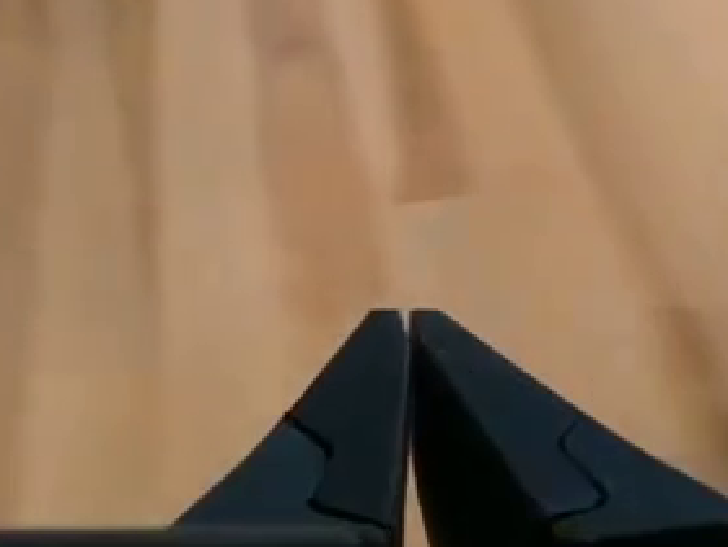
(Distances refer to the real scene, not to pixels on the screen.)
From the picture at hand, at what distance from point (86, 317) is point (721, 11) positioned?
33.8 cm

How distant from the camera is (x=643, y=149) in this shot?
369 millimetres

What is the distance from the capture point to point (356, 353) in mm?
92

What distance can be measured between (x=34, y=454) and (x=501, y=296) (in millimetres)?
176

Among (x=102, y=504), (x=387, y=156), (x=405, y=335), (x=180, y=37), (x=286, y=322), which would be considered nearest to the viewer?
(x=405, y=335)

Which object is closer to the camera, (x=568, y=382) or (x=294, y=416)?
(x=294, y=416)

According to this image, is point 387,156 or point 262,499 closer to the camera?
point 262,499

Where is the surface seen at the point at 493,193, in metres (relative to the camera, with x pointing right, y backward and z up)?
(0.054, -0.354, 0.034)

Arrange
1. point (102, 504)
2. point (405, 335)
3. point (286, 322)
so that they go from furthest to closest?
point (286, 322), point (102, 504), point (405, 335)

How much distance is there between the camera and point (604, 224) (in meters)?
0.346

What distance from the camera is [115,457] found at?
0.287 meters

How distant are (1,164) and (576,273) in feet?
0.810

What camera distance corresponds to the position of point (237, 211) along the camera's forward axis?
1.141ft

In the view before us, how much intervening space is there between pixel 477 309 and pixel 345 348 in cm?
23.3

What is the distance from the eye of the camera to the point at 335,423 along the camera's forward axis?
0.245 ft

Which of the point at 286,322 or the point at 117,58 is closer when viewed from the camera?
the point at 286,322

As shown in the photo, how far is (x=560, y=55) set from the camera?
40.3 cm

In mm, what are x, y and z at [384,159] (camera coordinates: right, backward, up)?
(9, -365, 50)

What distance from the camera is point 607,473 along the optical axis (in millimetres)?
66

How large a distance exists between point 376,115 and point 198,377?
0.147 m

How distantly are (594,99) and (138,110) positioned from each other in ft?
0.686

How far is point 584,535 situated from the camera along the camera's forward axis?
0.184 feet

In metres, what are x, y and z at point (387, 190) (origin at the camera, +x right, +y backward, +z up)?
(0.010, -0.355, 0.035)
